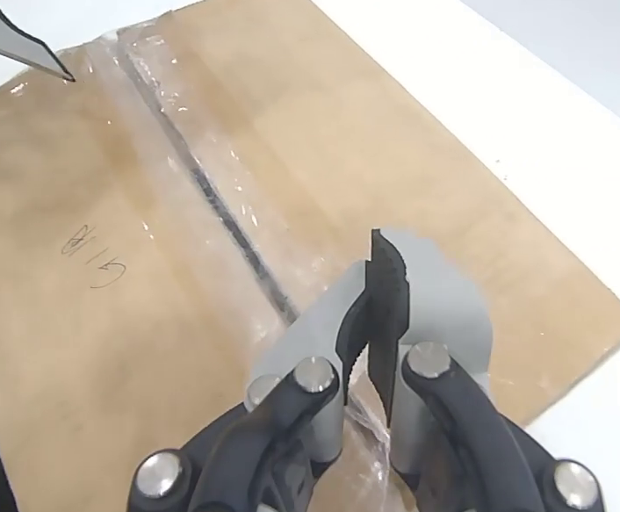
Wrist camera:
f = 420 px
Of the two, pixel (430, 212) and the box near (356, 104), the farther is the box near (356, 104).
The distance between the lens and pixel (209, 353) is 17.9 cm.
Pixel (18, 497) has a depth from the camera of 16.5 cm.
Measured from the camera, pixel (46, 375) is 18.5 cm away.
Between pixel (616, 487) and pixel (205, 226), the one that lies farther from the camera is pixel (616, 487).
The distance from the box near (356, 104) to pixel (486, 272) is 11.8 cm.
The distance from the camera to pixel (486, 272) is 17.7 cm.
